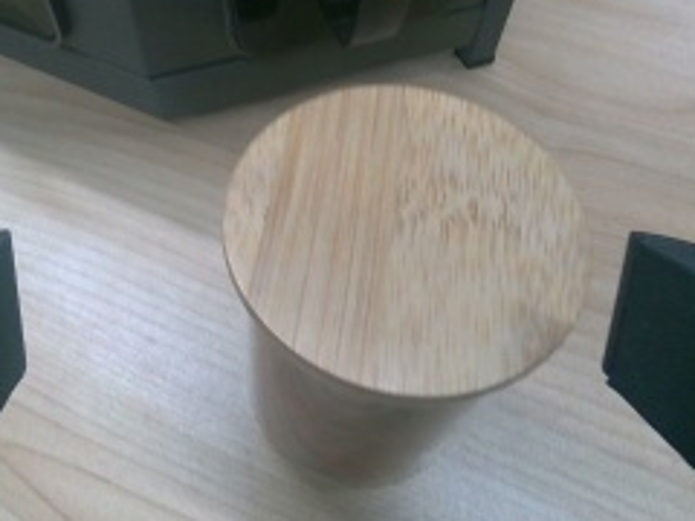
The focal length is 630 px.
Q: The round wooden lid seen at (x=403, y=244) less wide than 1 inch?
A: no
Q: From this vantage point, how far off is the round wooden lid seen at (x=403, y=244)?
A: 0.102 metres
